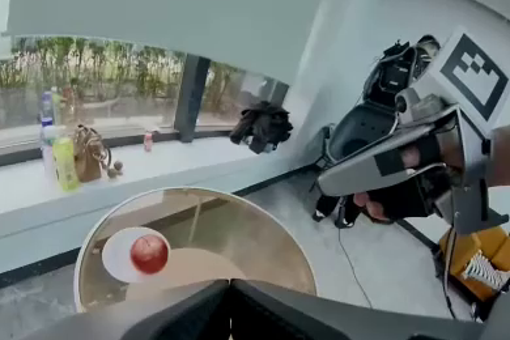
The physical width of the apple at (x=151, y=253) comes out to 0.08m.
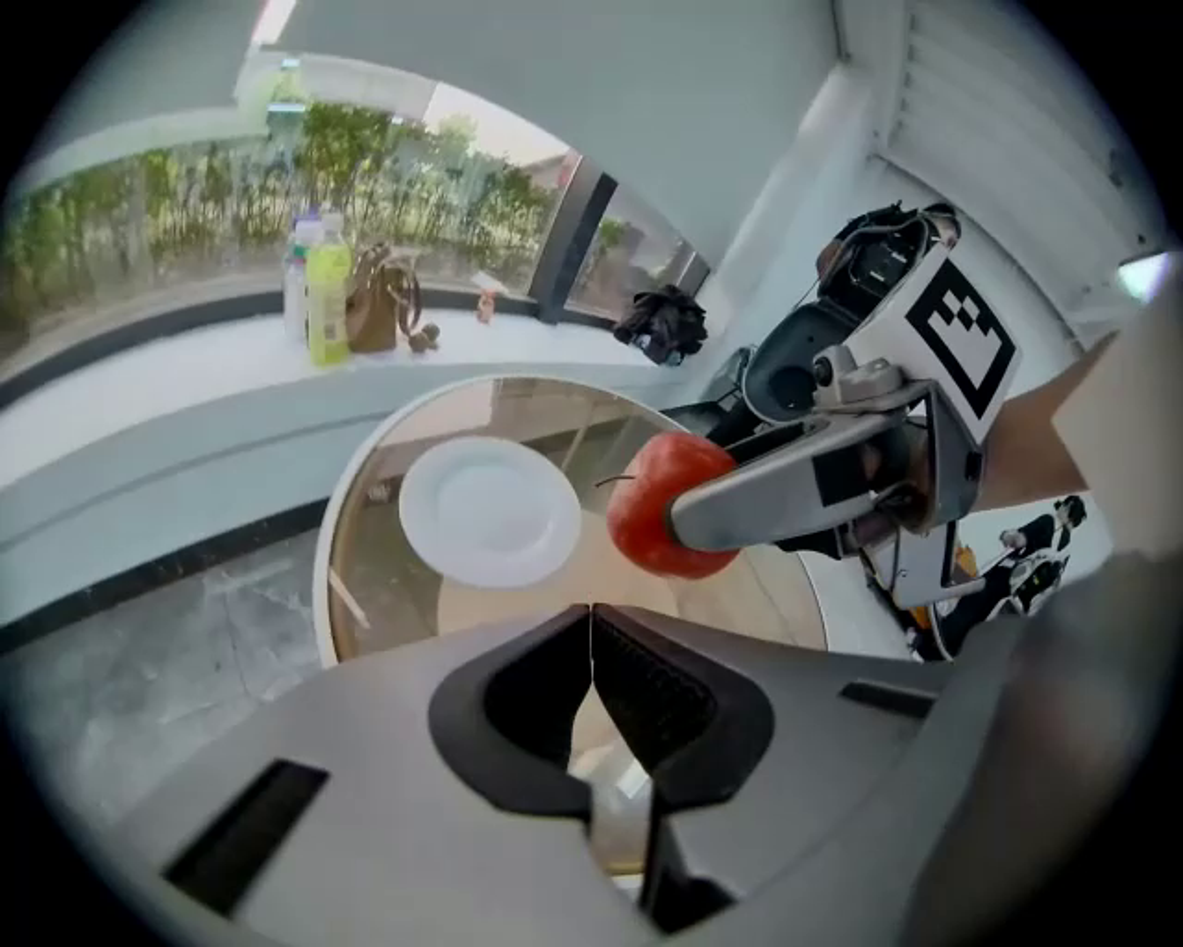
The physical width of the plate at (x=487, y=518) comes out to 0.15m.
